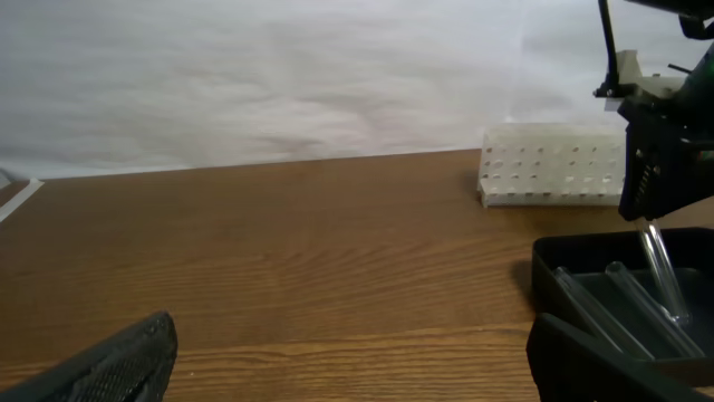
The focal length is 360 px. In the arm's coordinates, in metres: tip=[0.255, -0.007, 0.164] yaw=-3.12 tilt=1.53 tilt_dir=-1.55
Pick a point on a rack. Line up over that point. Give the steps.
Rack: pixel (552, 168)
Where the gripper would land: below the picture
Offset right in the picture: about 0.226 m
Offset up in the picture: about 0.360 m
Picture right, in the arm's axes = (cos(yaw), sin(yaw)) = (cos(-3.12), sin(-3.12)) = (-1.000, -0.022)
Picture up, in the arm's axes = (-sin(yaw), cos(yaw)) = (0.022, -1.000)
Move = offset right * picture right + offset up * picture up = 0.226 * (-1.000, -0.022) + 0.360 * (0.022, -1.000) = (-0.218, -0.365) m
Goal = tip + move = (0.255, -0.007) + (-0.218, -0.365) = (0.037, -0.372) m
Length of the move = sqrt((-0.218)^2 + (-0.365)^2) = 0.425 m
Already lined up (within 0.02 m)? 0.425 >= 0.02, so no
